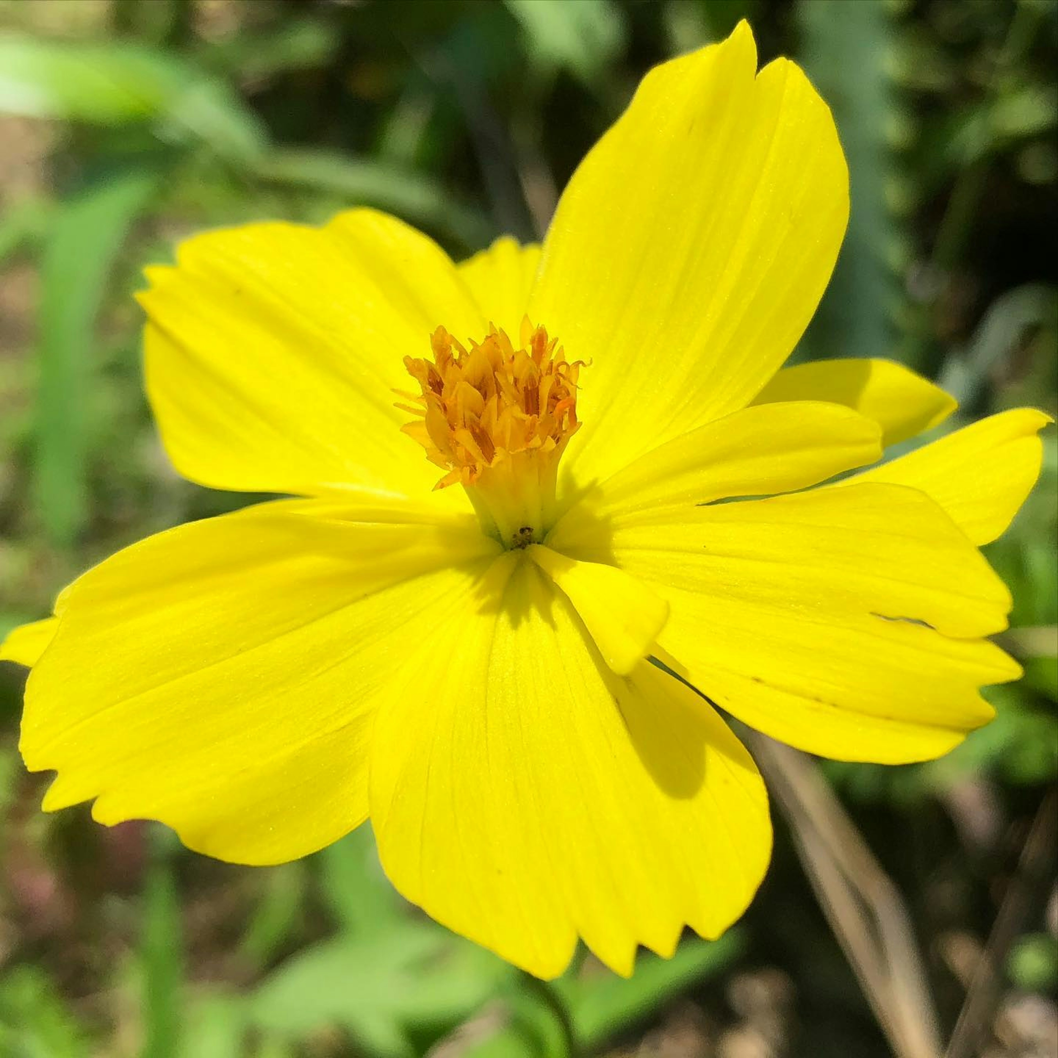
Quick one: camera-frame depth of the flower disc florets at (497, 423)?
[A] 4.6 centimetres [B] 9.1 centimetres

B

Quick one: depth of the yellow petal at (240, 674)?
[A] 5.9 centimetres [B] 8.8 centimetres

B

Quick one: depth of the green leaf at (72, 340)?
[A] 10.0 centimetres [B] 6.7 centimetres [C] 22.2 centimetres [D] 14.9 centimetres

D

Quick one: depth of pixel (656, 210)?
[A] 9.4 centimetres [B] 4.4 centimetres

A

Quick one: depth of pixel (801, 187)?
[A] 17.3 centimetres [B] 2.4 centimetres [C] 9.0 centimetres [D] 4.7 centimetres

C

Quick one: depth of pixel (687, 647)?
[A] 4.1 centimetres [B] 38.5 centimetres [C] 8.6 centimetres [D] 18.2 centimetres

C

